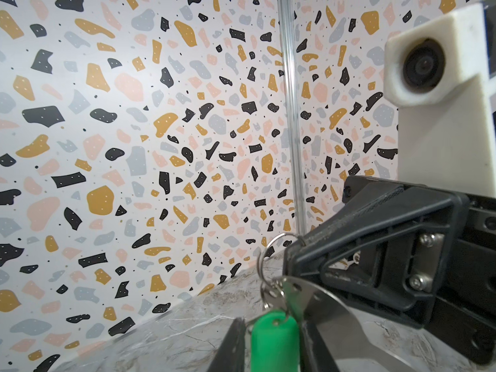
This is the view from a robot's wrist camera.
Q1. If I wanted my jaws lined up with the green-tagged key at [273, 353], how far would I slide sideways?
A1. Right by 0.2 centimetres.

